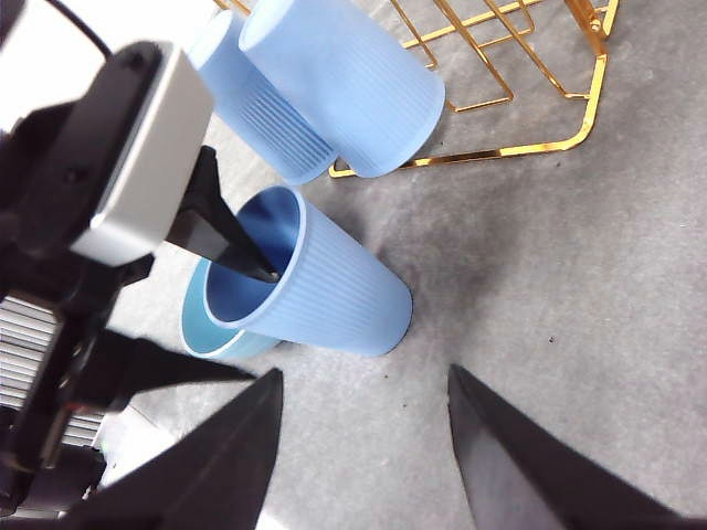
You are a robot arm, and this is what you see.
1. Quick one: pixel <209, 513> nearer the lens than pixel <319, 369>? Yes or no?
yes
2. From this vantage point, how far off is pixel <35, 498> in mm?
462 millimeters
3. What is the direct line distance between pixel <392, 455> and pixel <414, 248> in mm?
132 millimeters
4. Please compute the straight-line distance between pixel <221, 204> and pixel <35, 498>. I need it in mm.
408 millimeters
5. How far is pixel <156, 57> from me, looking through this camera in mm?
178 millimeters
6. Where along the depth axis is pixel <221, 204>, counting from the camera in mm?
239 millimeters
